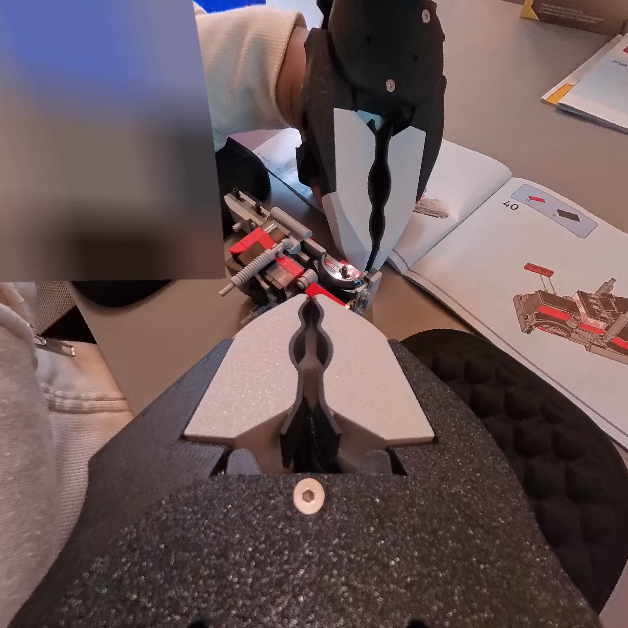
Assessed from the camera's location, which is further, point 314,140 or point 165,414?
point 314,140

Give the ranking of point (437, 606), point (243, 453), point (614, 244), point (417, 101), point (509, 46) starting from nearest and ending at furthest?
1. point (437, 606)
2. point (243, 453)
3. point (417, 101)
4. point (614, 244)
5. point (509, 46)

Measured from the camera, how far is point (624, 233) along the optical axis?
178mm

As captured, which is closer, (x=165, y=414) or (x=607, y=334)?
(x=165, y=414)

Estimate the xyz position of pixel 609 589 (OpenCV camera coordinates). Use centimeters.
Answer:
(11.4, 10.6, 10.1)

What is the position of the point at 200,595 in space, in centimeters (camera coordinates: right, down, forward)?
(-1.7, 4.2, 3.9)

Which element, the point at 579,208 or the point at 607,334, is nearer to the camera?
the point at 607,334

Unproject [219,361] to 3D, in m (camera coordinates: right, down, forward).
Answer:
(-0.030, 0.015, 0.085)

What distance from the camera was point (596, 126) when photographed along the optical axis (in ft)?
0.718

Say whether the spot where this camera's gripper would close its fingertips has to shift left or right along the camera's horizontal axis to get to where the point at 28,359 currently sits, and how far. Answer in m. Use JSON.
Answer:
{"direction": "left", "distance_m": 0.136}

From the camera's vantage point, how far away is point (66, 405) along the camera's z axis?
0.514 ft

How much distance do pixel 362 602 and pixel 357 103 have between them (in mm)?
188

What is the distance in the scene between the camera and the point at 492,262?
0.594 feet

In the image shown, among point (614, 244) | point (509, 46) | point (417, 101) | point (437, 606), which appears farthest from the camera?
point (509, 46)

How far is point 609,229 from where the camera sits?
0.181 metres

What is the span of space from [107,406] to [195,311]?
8.2 centimetres

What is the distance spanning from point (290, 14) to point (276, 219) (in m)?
0.124

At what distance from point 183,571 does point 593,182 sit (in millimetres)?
311

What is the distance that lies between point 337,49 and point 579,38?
0.329 metres

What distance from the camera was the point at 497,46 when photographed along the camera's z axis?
0.278 m

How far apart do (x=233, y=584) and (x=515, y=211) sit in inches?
9.92

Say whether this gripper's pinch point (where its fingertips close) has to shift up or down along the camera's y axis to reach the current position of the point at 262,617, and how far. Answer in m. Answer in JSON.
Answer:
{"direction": "down", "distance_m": 0.051}

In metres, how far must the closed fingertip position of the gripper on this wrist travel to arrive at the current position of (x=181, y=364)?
0.106

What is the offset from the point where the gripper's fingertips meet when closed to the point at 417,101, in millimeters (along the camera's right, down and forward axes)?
(61, -113, 6)

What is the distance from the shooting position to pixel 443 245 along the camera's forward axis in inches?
7.54

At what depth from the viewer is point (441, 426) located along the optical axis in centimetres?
6.7

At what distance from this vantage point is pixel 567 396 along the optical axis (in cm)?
14.5
